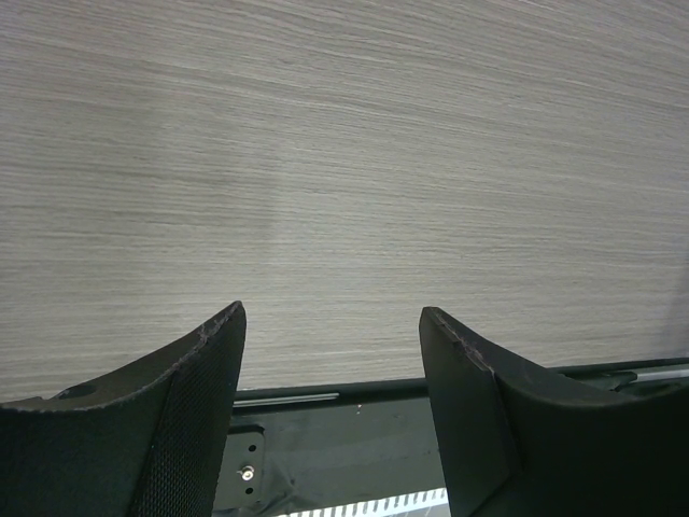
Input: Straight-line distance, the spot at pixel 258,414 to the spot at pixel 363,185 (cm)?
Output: 20.1
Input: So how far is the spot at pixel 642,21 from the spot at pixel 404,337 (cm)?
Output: 36.5
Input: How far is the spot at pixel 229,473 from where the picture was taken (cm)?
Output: 33.9
